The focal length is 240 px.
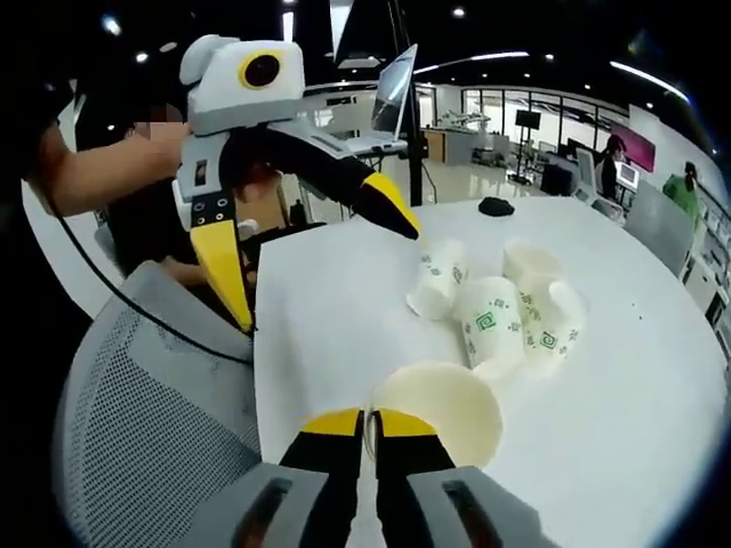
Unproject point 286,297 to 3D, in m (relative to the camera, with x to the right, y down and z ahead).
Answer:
(-0.115, 0.006, 0.335)

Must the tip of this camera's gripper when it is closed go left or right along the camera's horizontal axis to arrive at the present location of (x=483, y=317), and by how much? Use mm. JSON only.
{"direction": "right", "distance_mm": 96}

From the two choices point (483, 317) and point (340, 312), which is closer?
point (483, 317)

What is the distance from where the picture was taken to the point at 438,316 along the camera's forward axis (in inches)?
10.57

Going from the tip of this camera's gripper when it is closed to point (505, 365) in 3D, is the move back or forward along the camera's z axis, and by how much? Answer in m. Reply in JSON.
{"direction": "forward", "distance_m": 0.055}

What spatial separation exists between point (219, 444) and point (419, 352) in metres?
0.221

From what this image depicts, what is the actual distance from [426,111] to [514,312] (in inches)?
220.46

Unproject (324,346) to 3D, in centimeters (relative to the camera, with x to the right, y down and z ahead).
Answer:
(-4.6, 6.0, 26.4)

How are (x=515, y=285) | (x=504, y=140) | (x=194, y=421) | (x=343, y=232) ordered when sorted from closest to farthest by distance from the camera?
(x=194, y=421) < (x=515, y=285) < (x=343, y=232) < (x=504, y=140)

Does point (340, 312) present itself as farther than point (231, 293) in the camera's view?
Yes

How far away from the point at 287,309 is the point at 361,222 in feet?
0.916

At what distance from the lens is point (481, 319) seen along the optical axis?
7.97 inches

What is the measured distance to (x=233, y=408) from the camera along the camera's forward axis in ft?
0.650

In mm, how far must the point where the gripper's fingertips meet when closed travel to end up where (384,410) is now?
22

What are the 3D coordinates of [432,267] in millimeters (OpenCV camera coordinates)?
(72, -28, 256)

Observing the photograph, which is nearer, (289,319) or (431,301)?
(431,301)

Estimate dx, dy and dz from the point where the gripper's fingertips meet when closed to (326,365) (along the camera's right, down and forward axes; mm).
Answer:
(-53, 21, 116)

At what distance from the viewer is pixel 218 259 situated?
8.7 centimetres

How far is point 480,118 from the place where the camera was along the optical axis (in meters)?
3.420

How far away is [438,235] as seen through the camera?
0.435m

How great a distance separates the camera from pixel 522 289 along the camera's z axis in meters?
0.212

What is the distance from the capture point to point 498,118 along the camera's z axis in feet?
10.820

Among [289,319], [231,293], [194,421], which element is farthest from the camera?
[289,319]

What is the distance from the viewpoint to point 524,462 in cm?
13.7

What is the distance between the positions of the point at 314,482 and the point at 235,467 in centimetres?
17.8

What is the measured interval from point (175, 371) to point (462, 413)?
0.221m

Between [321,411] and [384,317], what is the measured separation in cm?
13.4
